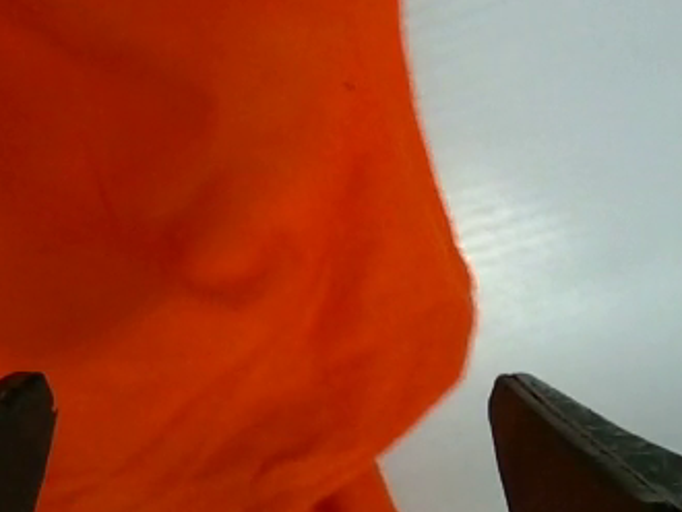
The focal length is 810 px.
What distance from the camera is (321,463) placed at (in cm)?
22.8

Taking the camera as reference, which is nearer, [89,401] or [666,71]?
[89,401]

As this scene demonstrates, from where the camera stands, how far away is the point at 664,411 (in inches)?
12.14

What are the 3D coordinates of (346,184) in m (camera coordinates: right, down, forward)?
(0.001, -0.020, 0.237)

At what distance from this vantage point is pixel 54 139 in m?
0.20

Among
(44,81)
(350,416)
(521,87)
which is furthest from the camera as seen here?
(521,87)

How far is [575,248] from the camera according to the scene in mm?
280

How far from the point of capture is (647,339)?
0.976ft

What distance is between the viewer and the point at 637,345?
297mm

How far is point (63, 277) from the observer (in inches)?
8.04

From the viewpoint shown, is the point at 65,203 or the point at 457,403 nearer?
the point at 65,203

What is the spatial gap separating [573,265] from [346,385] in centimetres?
9.7

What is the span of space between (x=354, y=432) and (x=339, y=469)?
1.1 centimetres

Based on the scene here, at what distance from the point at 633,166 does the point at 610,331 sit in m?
0.06

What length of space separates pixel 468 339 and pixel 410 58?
8.9cm

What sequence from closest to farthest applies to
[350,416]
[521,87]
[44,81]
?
[44,81] → [350,416] → [521,87]

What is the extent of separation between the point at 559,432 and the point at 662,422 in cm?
21.9

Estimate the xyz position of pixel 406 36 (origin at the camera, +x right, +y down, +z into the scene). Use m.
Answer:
(0.019, -0.065, 0.245)

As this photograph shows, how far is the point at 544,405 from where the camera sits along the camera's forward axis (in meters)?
0.12

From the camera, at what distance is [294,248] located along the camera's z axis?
224mm

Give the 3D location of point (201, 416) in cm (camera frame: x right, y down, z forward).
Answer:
(-3.8, 4.4, 21.6)

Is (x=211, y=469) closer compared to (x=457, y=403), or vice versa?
(x=211, y=469)

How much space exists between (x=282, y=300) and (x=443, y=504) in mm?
119
